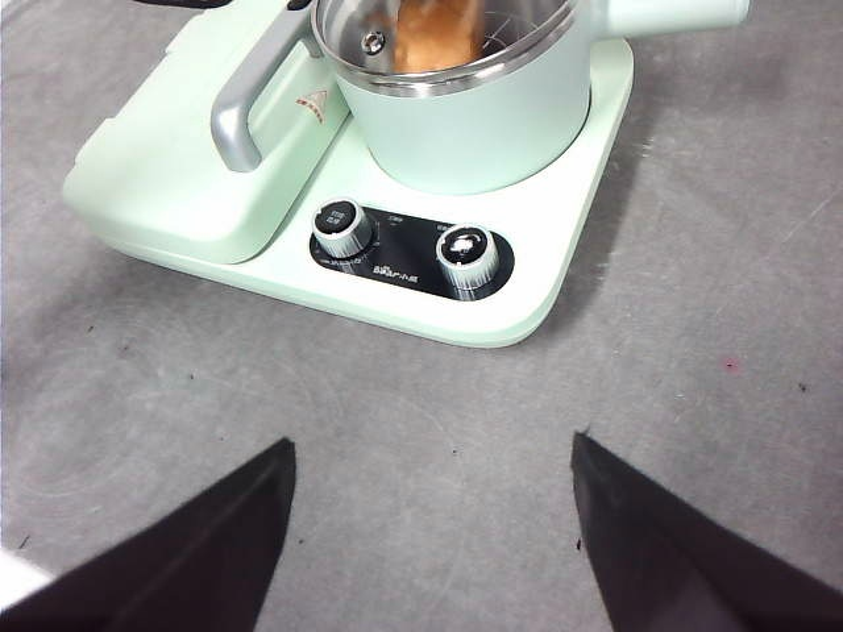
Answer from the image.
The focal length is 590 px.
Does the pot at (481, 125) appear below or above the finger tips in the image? Above
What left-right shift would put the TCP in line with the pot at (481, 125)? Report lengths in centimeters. Right 2.7 cm
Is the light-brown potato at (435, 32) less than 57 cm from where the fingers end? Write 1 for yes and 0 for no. 1
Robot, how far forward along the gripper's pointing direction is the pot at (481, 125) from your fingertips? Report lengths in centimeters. 23.9 cm
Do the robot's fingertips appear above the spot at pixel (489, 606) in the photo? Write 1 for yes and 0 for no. 1
